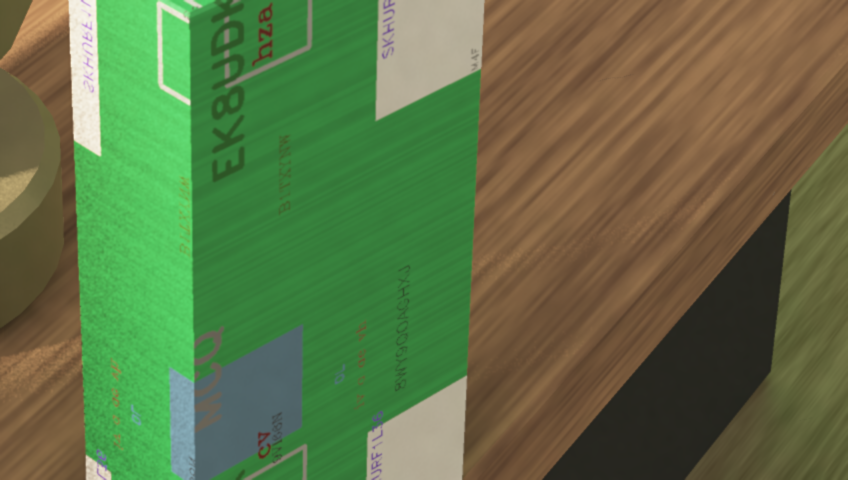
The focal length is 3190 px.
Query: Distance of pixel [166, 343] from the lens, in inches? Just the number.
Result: 27.5
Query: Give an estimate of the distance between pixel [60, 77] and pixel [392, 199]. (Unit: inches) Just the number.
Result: 9.8
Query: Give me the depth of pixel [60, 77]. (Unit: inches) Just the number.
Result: 37.1
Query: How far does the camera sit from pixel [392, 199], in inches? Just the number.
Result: 28.3
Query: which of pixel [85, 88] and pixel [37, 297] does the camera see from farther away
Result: pixel [37, 297]
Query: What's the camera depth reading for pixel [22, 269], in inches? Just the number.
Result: 32.7
